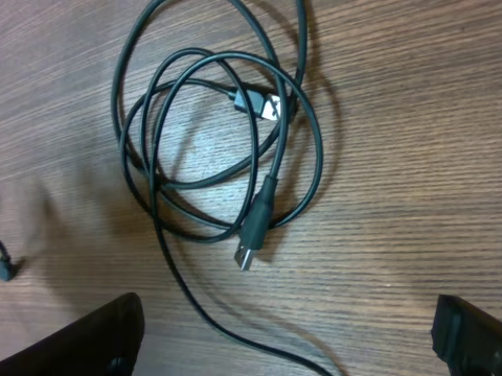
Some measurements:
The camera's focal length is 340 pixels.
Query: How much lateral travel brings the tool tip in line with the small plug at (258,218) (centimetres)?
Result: 1.7 left
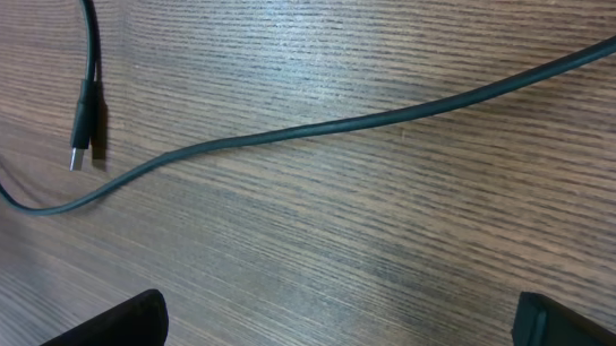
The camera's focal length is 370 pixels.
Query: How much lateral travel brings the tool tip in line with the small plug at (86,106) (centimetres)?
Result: 14.0 left
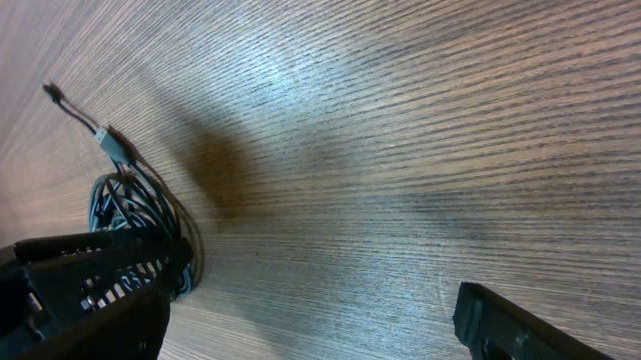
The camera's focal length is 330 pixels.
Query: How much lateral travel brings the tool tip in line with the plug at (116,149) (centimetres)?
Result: 15.6 left
